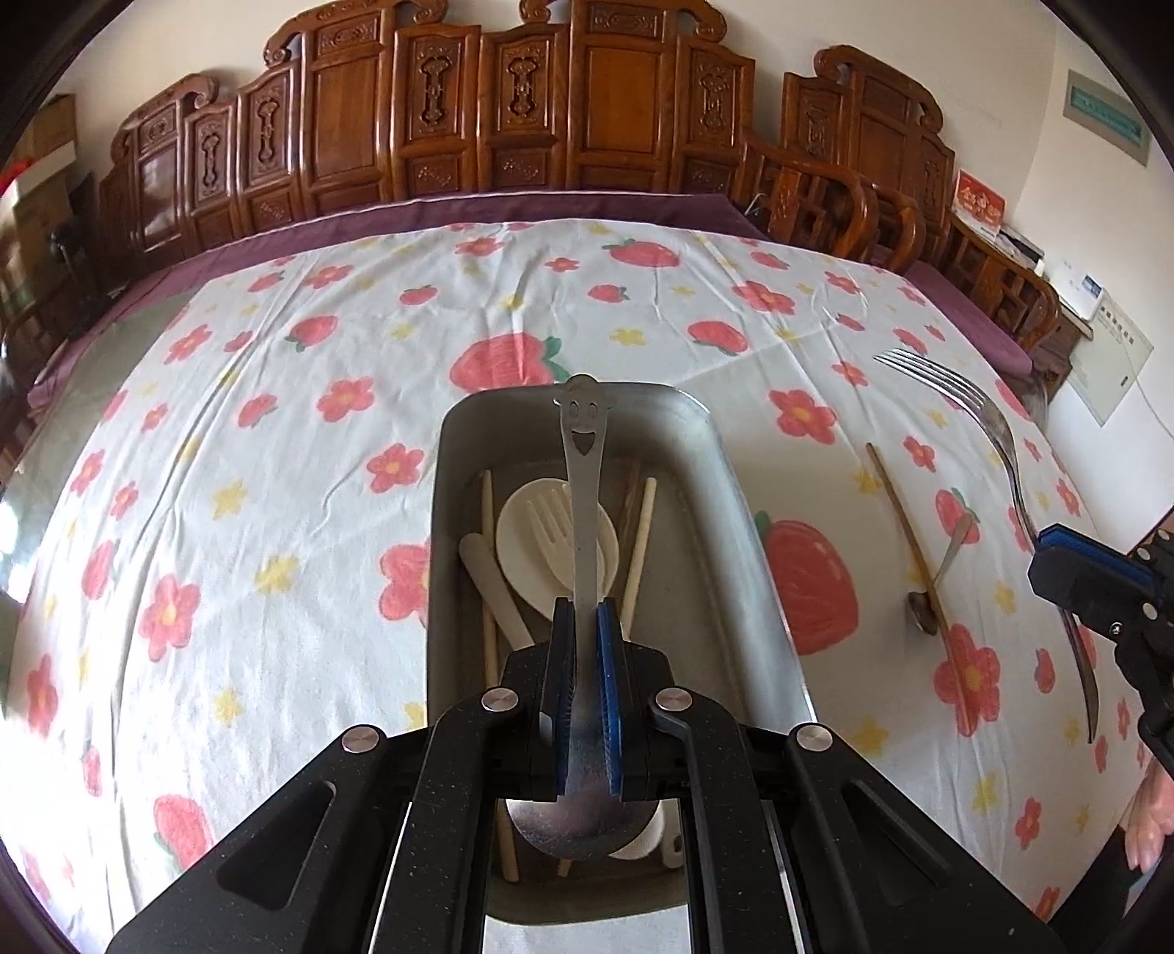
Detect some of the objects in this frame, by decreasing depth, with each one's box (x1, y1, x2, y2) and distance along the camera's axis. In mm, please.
1. metal tray: [427, 383, 814, 923]; 205 mm
2. white plastic fork: [527, 483, 605, 593]; 194 mm
3. wooden chopstick: [481, 470, 519, 883]; 138 mm

